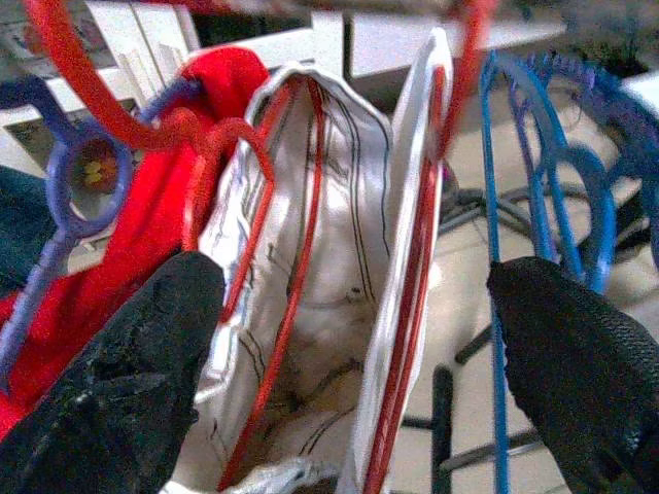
**At what distance from the camera does point column 119, row 355 appear (inches)?**
2.7 inches

**am i right that point column 263, row 201 is further from camera than point column 595, row 304**
yep

**If I'm looking through this camera, how far away is point column 136, row 377 (inches)?**
2.6 inches

